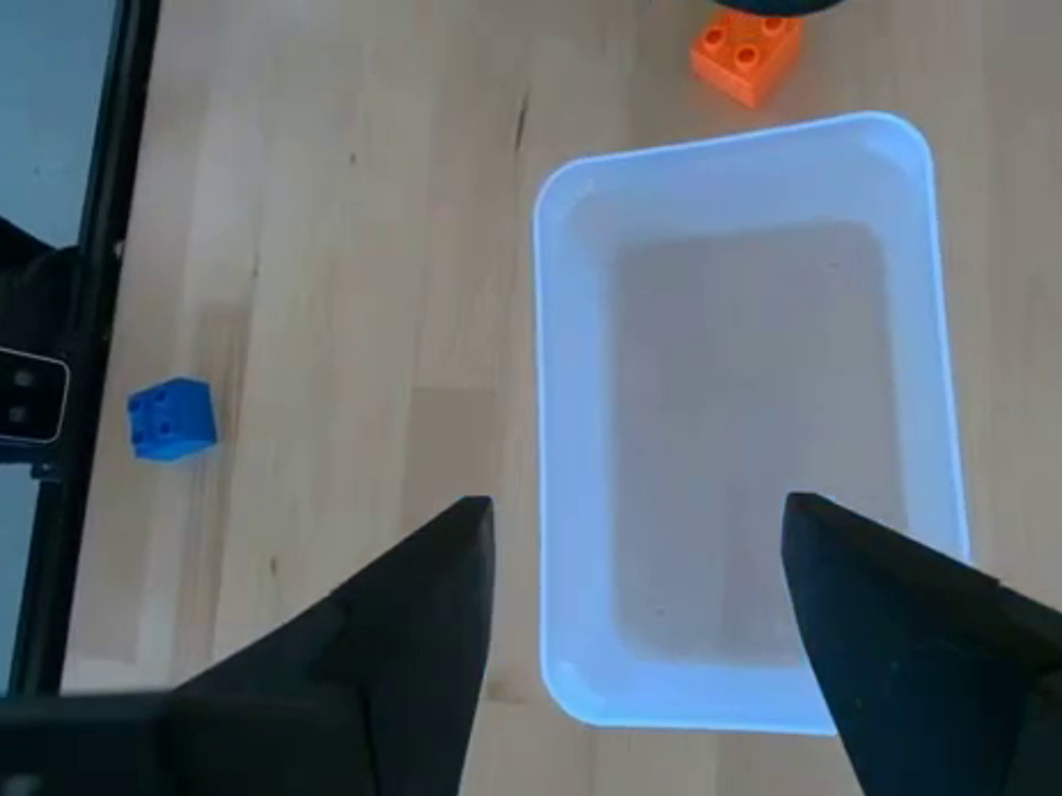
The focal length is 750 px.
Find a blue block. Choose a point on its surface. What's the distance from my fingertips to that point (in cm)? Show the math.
Where the fingertips would meet: pixel (652, 540), depth ≈ 10.9 cm
Blue block: pixel (173, 416), depth ≈ 35.1 cm
Ahead = object depth − fingertip depth = 35.1 − 10.9 = 24.2 cm
Right of the fingertips ≈ -20.2 cm
Down from the fingertips ≈ -1.7 cm
Distance = √(ahead² + right² + down²) = √(24.2² + (-20.2)² + (-1.7)²) = 31.6 cm
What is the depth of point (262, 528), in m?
0.352
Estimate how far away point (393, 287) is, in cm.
35.0
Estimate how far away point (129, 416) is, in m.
0.359
